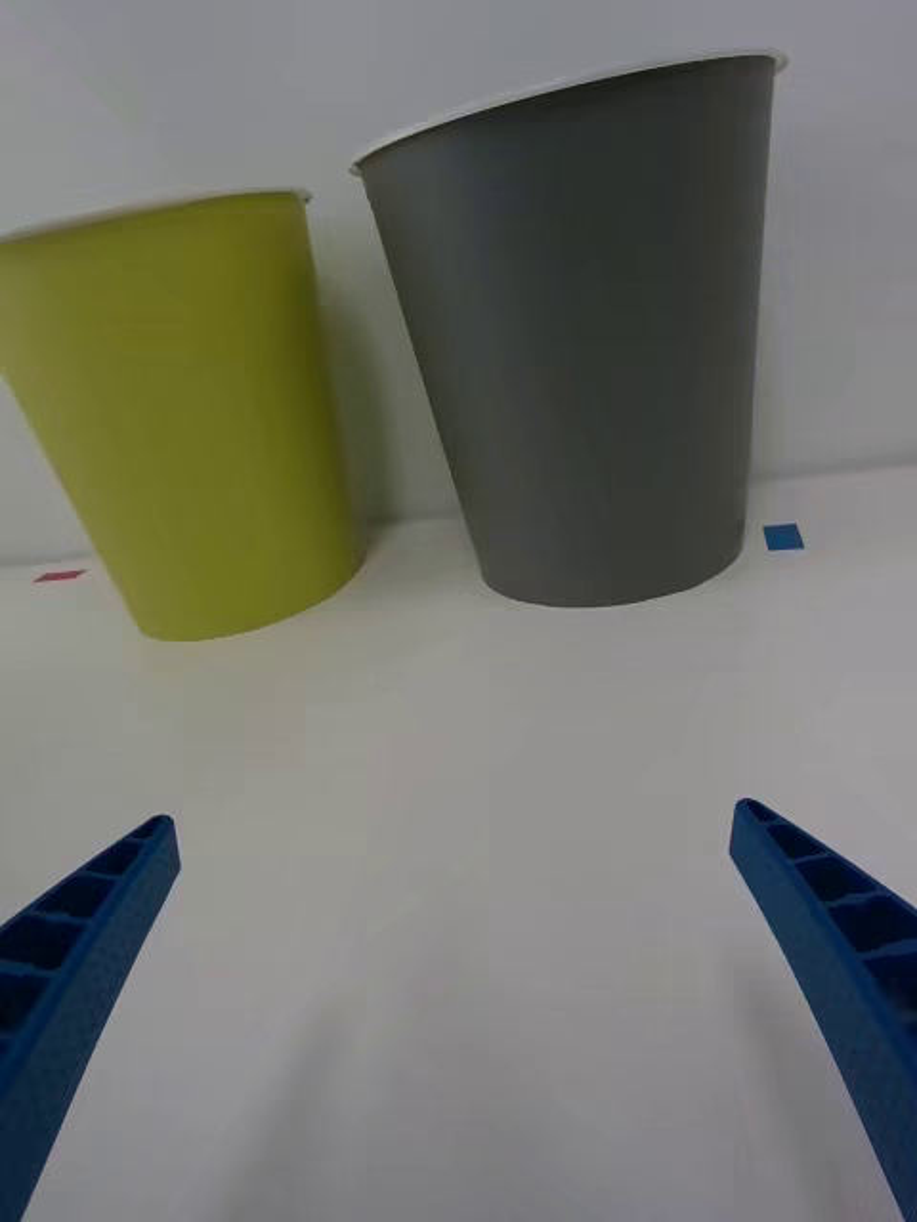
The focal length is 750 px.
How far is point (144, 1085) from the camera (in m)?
0.198
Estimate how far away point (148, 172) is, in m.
0.496
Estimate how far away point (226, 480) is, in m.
0.414
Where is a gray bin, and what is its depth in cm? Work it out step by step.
Location: (581, 316)
Opposite edges: (561, 89), (706, 578)
Size in pixels = sqrt((706 - 561)^2 + (578 - 89)^2) = 510 px
True size ≈ 23.4 cm
Depth = focal length * true size / size in pixels = 750 * 23.4 / 510 = 34.4 cm
